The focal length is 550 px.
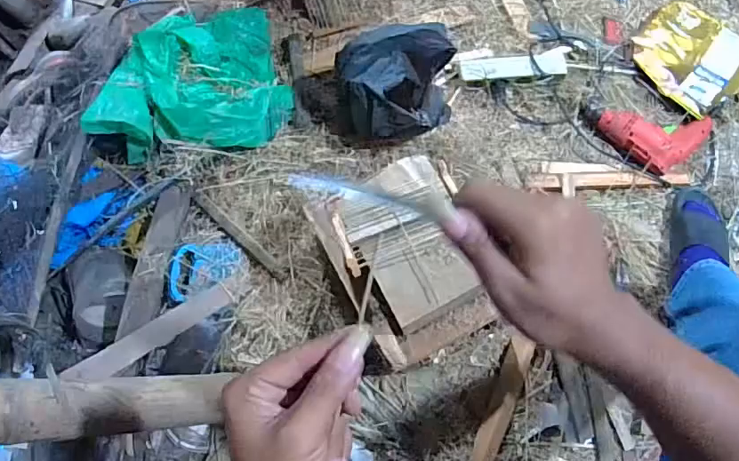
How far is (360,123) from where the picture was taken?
872 millimetres

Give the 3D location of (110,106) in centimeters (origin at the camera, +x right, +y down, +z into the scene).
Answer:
(-42.7, -22.3, 83.8)

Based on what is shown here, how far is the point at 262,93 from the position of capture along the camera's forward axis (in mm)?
929

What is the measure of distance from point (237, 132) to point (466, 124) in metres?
0.399

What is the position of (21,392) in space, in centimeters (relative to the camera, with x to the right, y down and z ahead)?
(-40.1, 17.7, 52.1)

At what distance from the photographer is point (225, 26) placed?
97.7 cm

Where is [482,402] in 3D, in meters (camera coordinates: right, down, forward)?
(0.179, 0.260, 0.806)

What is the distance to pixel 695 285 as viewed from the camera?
0.650m

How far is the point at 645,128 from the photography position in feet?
2.922

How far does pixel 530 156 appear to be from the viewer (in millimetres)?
936

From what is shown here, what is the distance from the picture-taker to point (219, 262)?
0.919 metres

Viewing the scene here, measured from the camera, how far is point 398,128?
0.851m

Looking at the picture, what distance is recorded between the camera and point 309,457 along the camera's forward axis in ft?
0.920
